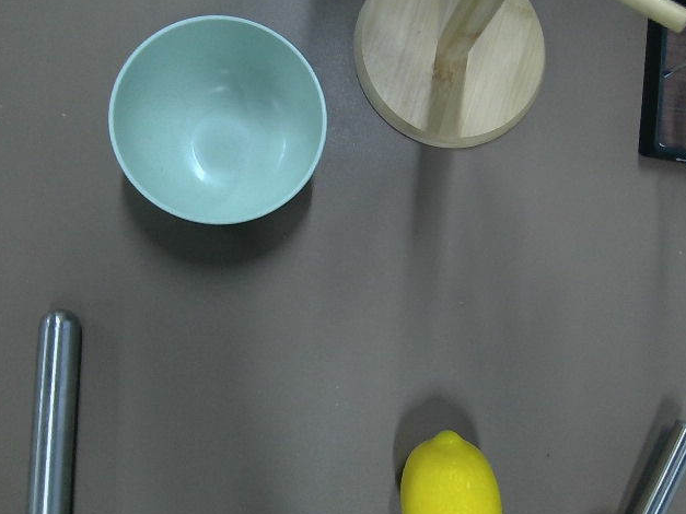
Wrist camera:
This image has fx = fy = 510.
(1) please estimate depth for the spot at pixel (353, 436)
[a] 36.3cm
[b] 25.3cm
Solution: [a] 36.3cm
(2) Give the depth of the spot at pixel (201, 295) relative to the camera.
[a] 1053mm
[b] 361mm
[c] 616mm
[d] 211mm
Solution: [b] 361mm
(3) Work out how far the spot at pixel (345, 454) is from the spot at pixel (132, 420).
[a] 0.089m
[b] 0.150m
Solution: [b] 0.150m
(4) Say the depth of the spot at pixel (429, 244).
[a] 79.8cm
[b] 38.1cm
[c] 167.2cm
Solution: [b] 38.1cm
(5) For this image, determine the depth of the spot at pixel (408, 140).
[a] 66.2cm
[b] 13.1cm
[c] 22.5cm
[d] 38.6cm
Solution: [d] 38.6cm
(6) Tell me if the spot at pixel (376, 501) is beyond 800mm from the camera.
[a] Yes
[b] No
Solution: [b] No
